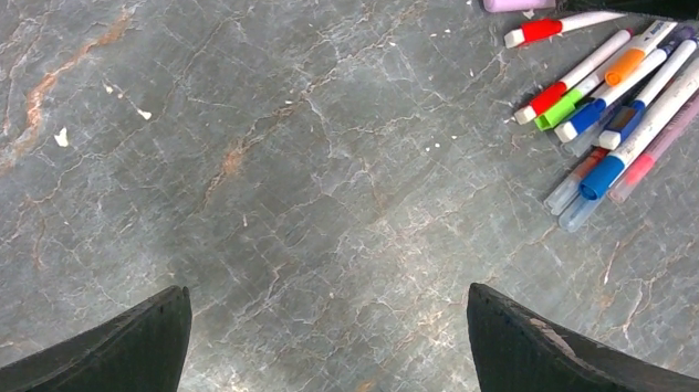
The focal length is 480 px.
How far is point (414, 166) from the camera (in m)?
0.316
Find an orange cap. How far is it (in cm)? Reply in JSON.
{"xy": [623, 67], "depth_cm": 32.6}
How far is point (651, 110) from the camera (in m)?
0.338
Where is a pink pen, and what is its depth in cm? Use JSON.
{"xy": [671, 133], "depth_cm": 34.9}
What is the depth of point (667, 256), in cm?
36.2
